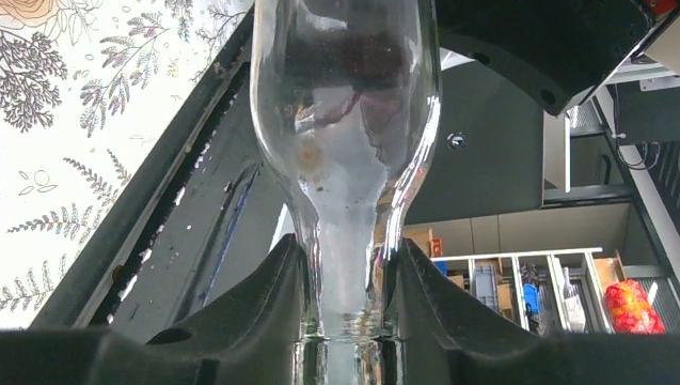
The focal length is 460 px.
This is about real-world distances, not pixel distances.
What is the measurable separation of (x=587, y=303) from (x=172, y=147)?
177.19 inches

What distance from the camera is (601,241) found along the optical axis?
4.25 meters

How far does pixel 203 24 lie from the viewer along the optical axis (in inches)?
13.79

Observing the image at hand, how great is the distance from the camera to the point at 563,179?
1056 mm

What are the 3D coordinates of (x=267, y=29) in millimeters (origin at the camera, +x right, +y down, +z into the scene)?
(-20, -45, 127)

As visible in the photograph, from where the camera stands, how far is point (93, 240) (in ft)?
0.77

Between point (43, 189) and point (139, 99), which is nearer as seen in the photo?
point (43, 189)

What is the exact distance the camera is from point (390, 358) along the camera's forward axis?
12.0cm

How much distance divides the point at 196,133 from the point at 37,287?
0.518ft

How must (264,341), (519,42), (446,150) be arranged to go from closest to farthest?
(264,341)
(519,42)
(446,150)

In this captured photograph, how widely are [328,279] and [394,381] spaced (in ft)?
0.10

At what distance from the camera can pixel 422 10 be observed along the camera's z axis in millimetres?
127

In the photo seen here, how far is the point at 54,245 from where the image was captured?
213 millimetres

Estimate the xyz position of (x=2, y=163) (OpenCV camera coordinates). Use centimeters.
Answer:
(-13.9, -1.2, 19.4)

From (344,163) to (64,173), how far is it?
165mm

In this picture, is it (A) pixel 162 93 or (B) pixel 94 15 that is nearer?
(B) pixel 94 15

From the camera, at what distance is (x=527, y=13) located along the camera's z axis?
181mm
